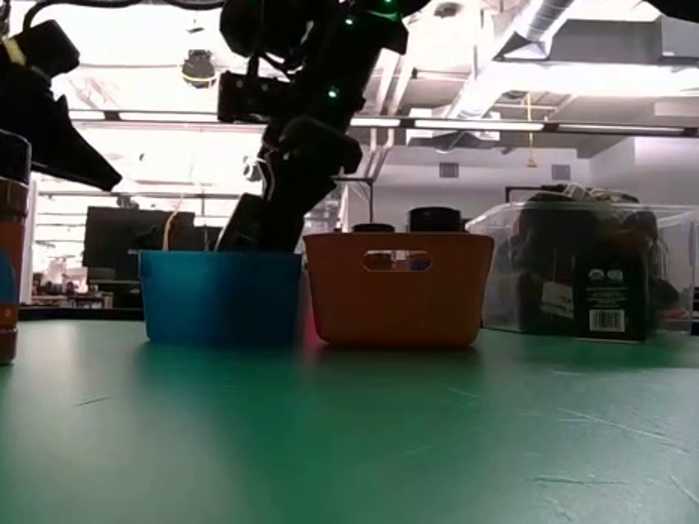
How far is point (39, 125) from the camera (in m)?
0.364
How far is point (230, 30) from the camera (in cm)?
42.0
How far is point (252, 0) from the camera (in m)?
0.400
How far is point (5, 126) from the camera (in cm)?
33.0
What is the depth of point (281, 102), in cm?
38.3
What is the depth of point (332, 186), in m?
0.375
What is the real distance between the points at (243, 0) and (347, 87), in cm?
11.2
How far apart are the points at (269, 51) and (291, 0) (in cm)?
4.6
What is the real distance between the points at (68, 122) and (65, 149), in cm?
2.2
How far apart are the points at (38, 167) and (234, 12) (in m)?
0.228
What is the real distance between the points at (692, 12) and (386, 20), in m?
0.261
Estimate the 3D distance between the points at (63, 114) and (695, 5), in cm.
52.1
